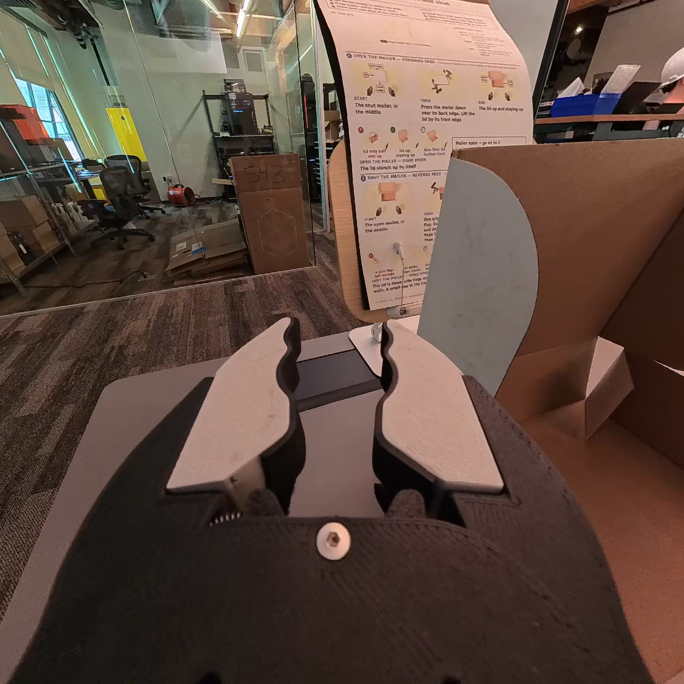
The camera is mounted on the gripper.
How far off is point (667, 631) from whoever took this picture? 236 millimetres
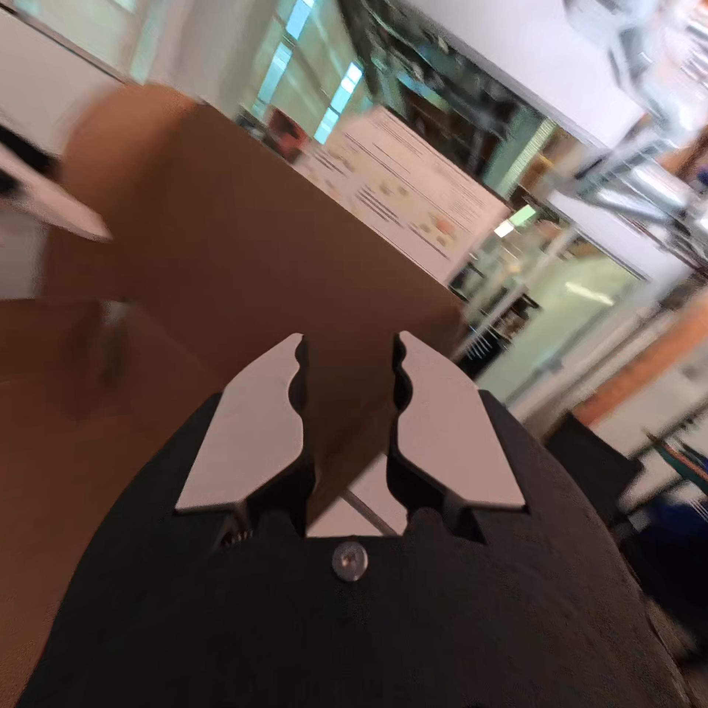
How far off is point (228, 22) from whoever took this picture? 2392 millimetres
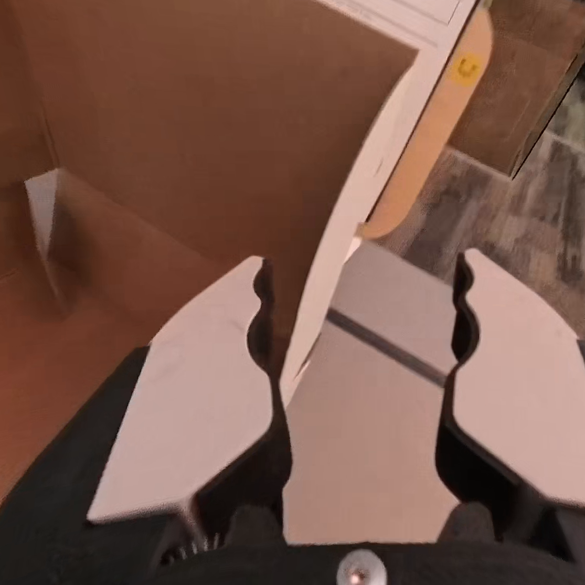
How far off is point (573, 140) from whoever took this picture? 3337 millimetres
